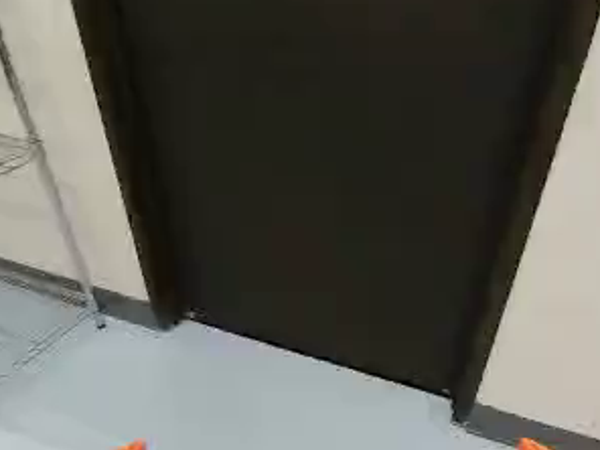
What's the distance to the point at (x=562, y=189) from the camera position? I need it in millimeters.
Around 823 mm.
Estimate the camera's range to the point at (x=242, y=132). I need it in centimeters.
The depth is 112.6 cm.
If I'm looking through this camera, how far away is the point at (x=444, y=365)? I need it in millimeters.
I'd estimate 1120 mm.
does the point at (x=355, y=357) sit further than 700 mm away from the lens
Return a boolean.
true
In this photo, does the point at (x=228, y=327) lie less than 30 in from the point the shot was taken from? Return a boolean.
false
